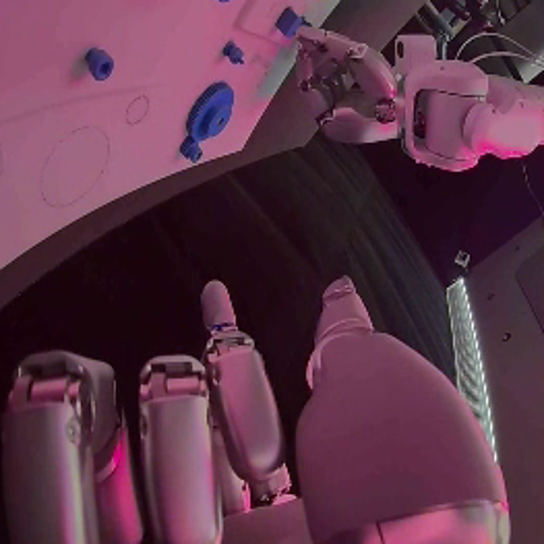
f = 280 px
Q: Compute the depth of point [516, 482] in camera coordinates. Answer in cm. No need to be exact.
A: I'd say 85 cm.
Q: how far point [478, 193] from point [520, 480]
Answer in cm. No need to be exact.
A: That's roughly 225 cm.
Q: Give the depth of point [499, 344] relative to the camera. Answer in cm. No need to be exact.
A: Point [499, 344] sits about 155 cm away.
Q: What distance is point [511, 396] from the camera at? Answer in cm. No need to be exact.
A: It's roughly 120 cm from the lens.
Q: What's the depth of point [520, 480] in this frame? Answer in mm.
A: I'd say 835 mm.
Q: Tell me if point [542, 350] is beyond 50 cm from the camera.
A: Yes.
